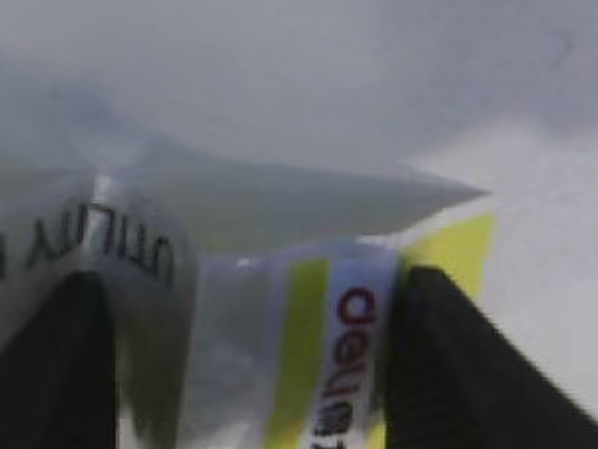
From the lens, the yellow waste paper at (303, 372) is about 12 cm away.
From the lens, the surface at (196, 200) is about 12 cm away.
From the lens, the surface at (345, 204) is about 13 cm away.
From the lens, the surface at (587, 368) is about 15 cm away.
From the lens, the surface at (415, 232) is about 12 cm away.
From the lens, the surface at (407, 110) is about 13 cm away.
